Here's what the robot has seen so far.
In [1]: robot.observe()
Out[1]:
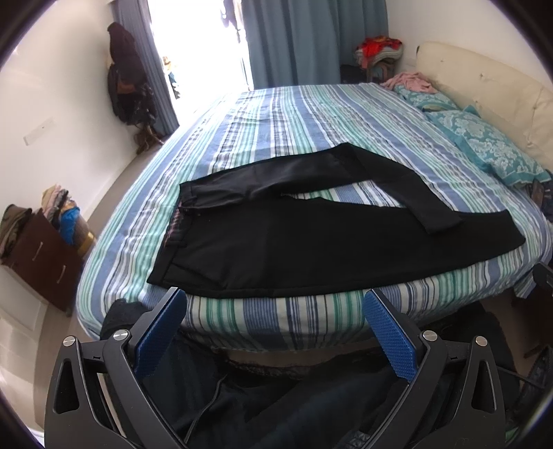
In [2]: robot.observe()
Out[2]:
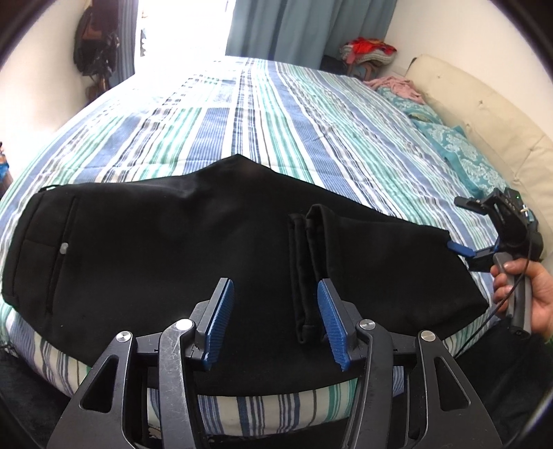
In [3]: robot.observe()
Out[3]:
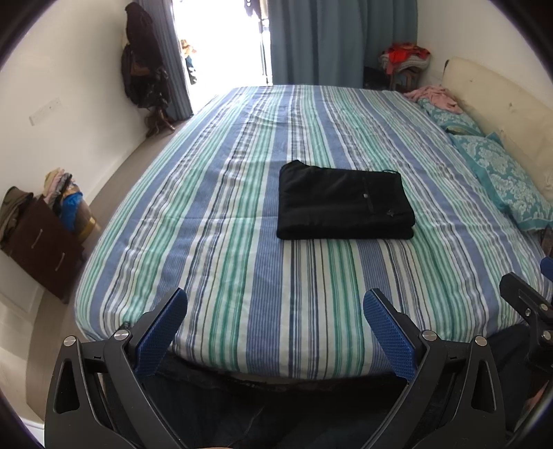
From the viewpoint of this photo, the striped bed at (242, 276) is 39 cm away.
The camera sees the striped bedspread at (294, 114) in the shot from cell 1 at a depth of 95 cm.
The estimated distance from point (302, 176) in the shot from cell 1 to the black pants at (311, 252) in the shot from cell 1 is 21 cm.
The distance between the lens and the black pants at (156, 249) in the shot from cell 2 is 17 cm.
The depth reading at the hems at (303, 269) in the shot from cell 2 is 19 cm.
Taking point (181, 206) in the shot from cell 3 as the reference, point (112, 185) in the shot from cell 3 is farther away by 100 cm.
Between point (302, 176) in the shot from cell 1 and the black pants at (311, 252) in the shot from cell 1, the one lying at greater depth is point (302, 176) in the shot from cell 1.
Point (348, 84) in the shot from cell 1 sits 141 cm from the camera.
